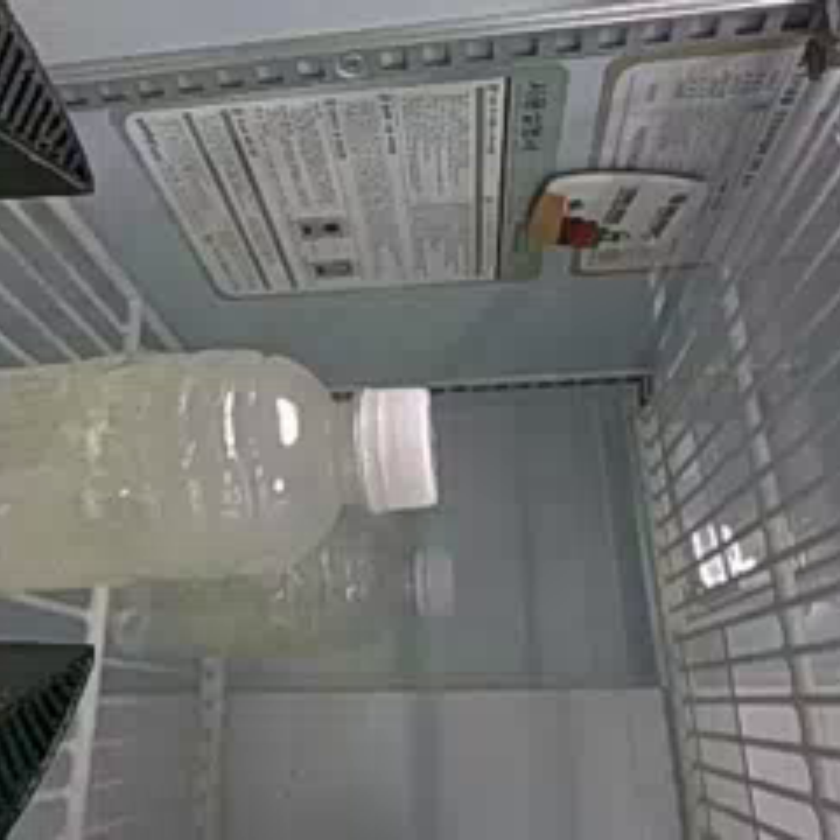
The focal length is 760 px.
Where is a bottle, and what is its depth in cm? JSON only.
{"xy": [166, 463], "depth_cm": 17.6}
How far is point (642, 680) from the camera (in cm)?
46.0
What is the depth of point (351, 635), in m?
0.33
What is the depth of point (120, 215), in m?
0.33
